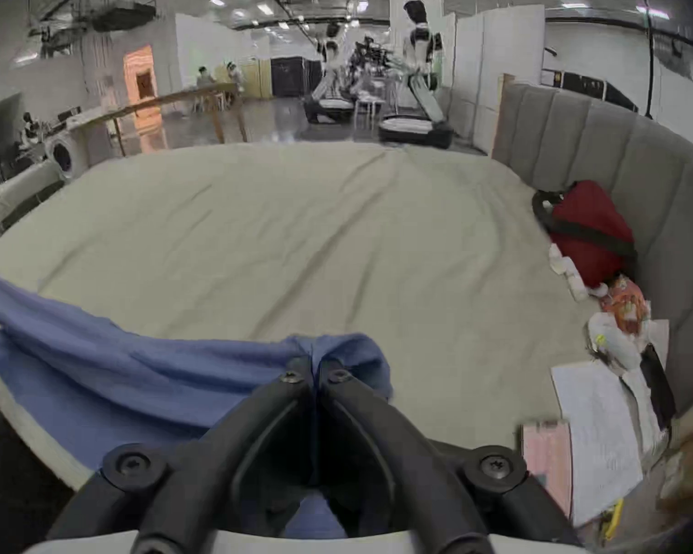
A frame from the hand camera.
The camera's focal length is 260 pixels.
Question: Check which of pixel (207, 262) and pixel (347, 126) is farther from the camera.
Answer: pixel (347, 126)

Question: Pixel (448, 212) — depth? Use metres.
Answer: ~0.52 metres

Question: What distance is there between pixel (347, 126) and pixel (460, 97)? Use metres.
Answer: ~1.67 metres

Question: Give me the depth of pixel (485, 141). Use metres.
Answer: ~2.46 metres

Question: How far off is pixel (460, 97) from whoever took this picture? Use metres.
Answer: ~2.73 metres

Question: Roughly how much farther back than pixel (529, 145) is pixel (424, 121)? Use metres.
Answer: ~1.43 metres

